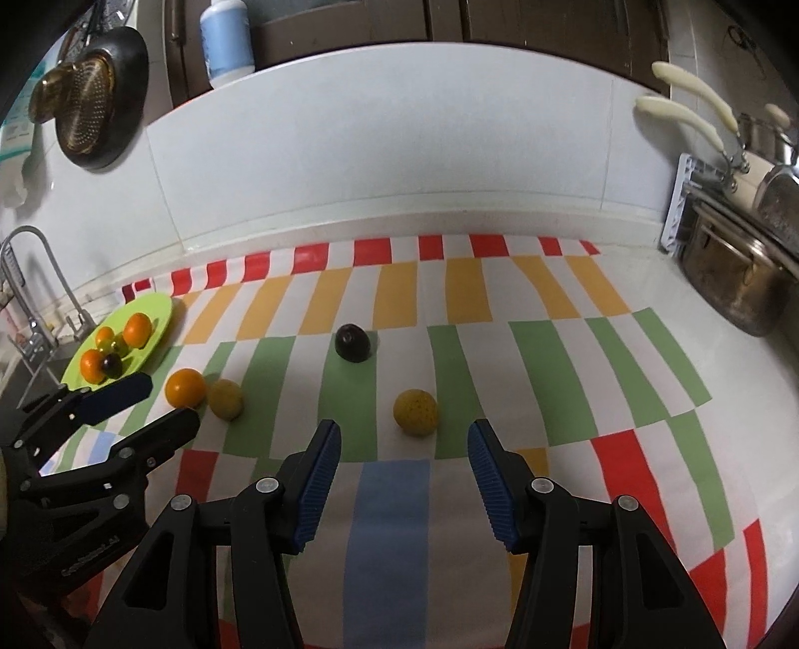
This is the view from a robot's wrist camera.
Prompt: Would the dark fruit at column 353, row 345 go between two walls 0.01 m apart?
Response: No

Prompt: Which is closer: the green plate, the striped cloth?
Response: The striped cloth

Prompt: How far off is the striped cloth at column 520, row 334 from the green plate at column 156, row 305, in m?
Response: 0.418 m

